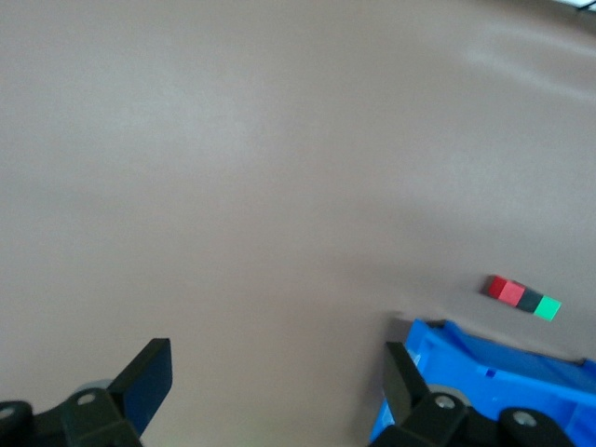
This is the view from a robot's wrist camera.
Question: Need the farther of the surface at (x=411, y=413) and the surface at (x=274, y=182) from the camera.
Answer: The surface at (x=274, y=182)

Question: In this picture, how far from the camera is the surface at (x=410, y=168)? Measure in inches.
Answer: 22.6 inches

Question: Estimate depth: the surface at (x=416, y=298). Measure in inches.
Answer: 23.9 inches

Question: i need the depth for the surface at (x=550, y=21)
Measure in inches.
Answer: 21.2 inches

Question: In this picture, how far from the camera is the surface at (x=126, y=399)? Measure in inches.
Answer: 4.5 inches

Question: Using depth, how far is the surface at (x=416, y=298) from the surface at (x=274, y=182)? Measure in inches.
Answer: 12.1 inches

